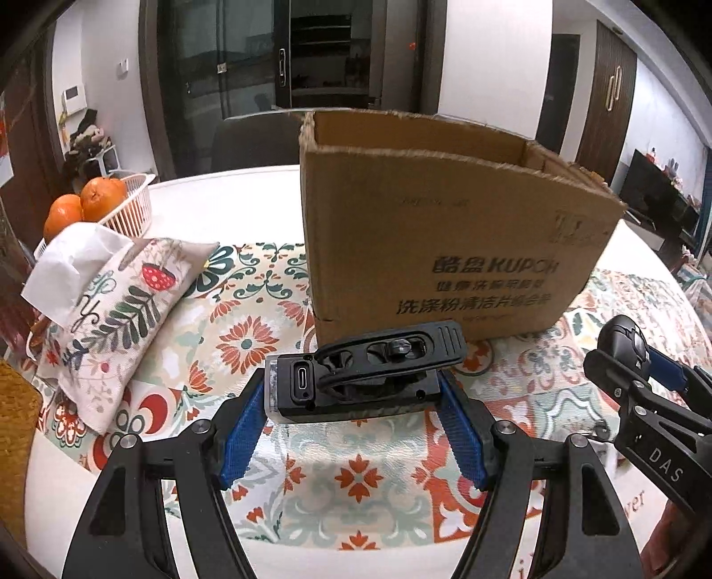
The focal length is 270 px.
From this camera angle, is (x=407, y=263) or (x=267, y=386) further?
(x=407, y=263)

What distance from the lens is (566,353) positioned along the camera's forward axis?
204 millimetres

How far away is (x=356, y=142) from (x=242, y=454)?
23.9 cm

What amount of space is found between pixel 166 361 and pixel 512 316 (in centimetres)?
29.0

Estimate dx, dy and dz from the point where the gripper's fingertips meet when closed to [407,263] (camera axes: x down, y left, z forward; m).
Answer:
(-0.055, -0.029, 0.010)

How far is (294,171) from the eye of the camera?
0.476 metres

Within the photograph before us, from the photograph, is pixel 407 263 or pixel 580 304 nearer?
pixel 407 263

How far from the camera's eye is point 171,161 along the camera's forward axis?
1.202 metres

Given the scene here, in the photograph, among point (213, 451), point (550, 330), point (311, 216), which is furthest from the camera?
point (550, 330)

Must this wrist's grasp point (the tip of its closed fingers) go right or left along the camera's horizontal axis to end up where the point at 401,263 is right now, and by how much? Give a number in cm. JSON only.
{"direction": "right", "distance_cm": 2.6}

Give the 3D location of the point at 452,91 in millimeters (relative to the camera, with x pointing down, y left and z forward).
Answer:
(-982, -464, 932)

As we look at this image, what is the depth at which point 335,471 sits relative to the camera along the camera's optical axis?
0.146m

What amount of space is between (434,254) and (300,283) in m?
0.153

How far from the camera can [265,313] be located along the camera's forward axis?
23.2cm

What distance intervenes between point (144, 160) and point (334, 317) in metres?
1.745

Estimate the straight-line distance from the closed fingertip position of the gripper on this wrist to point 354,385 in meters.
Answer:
0.041

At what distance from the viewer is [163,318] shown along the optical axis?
0.658 ft

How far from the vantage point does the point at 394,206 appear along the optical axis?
0.379 feet

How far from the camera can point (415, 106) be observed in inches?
43.76

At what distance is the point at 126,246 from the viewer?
7.52 inches

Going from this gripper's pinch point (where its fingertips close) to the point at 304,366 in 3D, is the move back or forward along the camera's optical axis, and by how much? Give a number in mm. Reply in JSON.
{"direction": "back", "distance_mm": 33}

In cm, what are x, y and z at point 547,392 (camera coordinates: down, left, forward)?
(7.5, -16.3, 17.8)

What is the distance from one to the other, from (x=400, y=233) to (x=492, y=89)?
1408mm

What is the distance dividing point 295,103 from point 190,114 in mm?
1788

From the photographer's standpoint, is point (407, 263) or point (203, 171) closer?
point (407, 263)

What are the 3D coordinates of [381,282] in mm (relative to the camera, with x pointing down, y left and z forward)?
(-11, -16, 149)

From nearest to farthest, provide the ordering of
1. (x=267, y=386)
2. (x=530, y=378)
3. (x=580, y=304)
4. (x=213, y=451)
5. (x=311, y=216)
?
(x=213, y=451) < (x=267, y=386) < (x=311, y=216) < (x=530, y=378) < (x=580, y=304)
